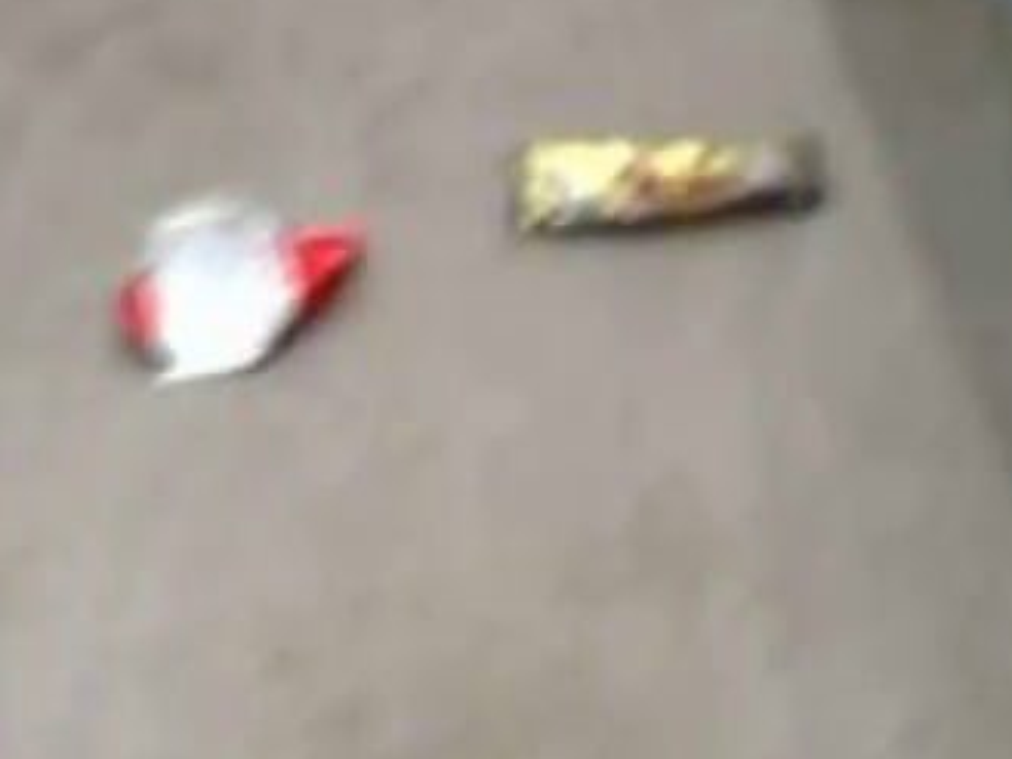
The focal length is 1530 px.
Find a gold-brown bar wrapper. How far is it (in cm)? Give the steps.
Pixel: (575, 180)
Edge pixels: (513, 187), (824, 183)
Span in pixels = sqrt((824 - 513)^2 + (187 - 183)^2) = 311 px
True span: about 20.6 cm
Distance = focal length * true span / span in pixels = 1530 * 20.6 / 311 = 101.3 cm
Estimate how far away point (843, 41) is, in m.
1.153
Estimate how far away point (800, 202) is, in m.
1.005
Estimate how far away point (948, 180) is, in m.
0.998
